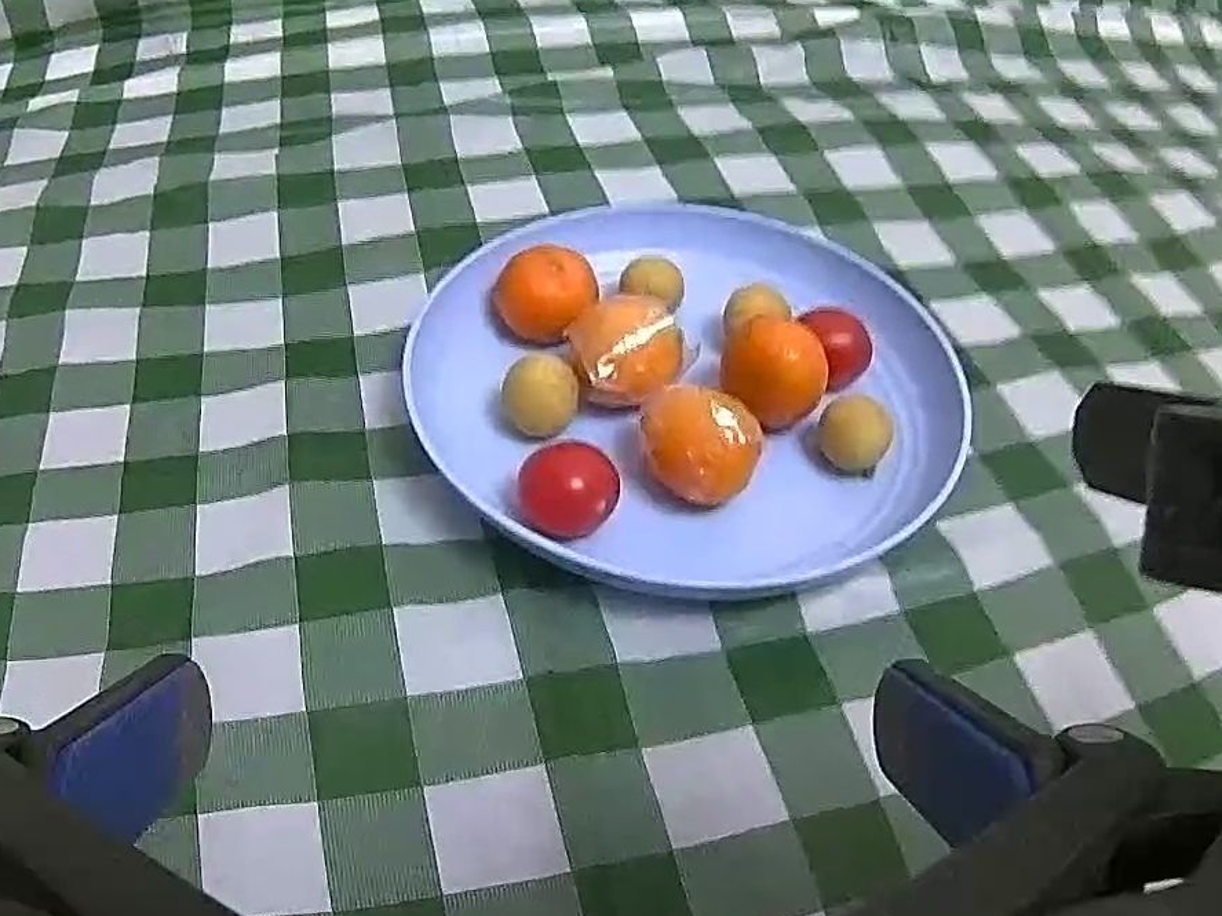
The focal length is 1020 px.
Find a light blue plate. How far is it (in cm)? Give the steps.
Position in the image: (915, 356)
Endpoints: (401, 369), (971, 432)
Size in pixels = √((971 - 401)² + (432 - 369)²) = 573 px
Physical size ≈ 19.7 cm
Distance from the camera = focal length × physical size / size in pixels = 1020 × 19.7 / 573 = 35.1 cm
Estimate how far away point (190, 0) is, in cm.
59.4
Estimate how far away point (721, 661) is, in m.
0.291
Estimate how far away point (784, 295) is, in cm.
39.0
